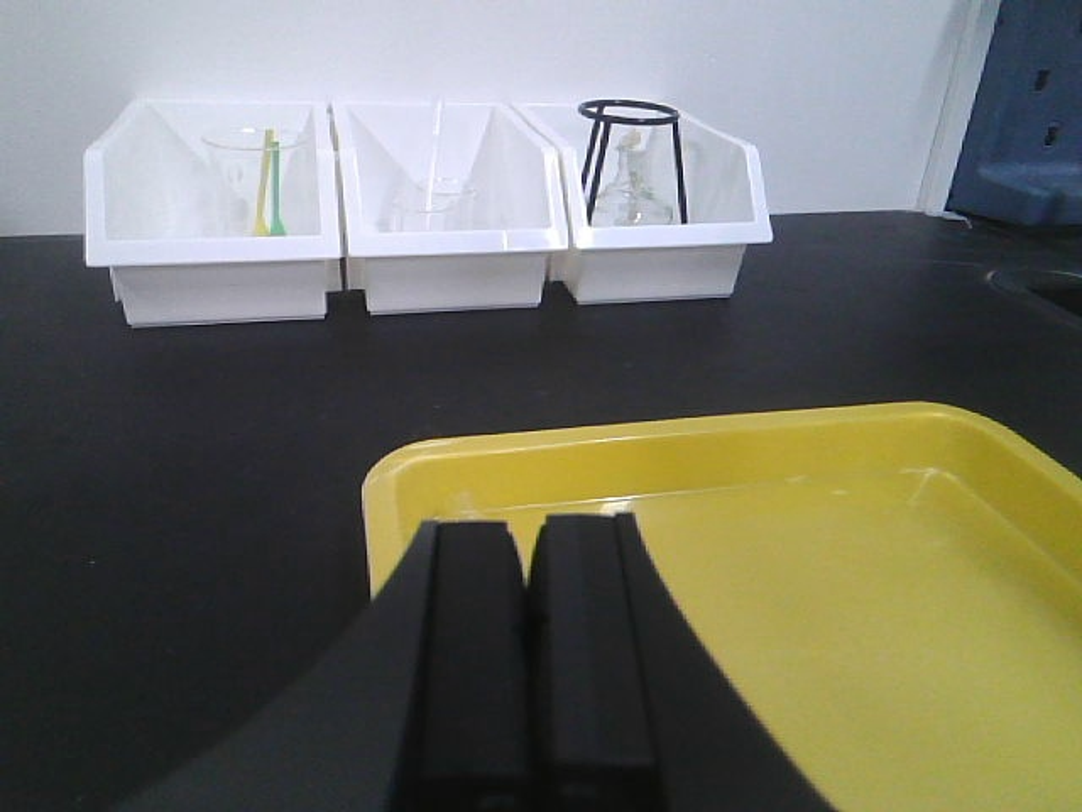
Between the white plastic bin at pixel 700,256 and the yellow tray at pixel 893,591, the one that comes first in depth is the yellow tray.
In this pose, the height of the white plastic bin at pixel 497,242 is 11.1 centimeters.
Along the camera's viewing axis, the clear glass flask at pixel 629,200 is 70.9 centimeters out.
